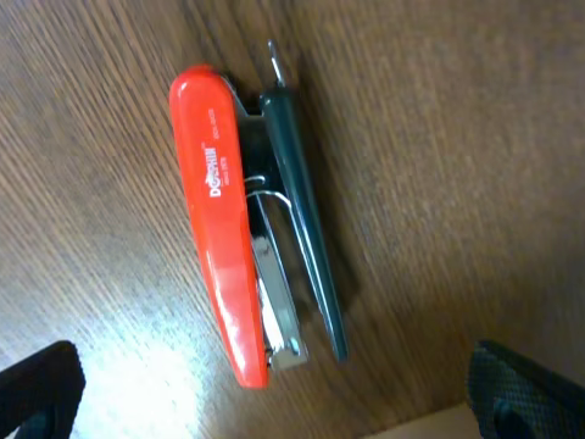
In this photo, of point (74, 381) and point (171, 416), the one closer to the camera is point (74, 381).
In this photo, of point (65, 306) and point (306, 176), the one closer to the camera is point (306, 176).
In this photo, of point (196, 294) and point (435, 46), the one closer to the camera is point (435, 46).
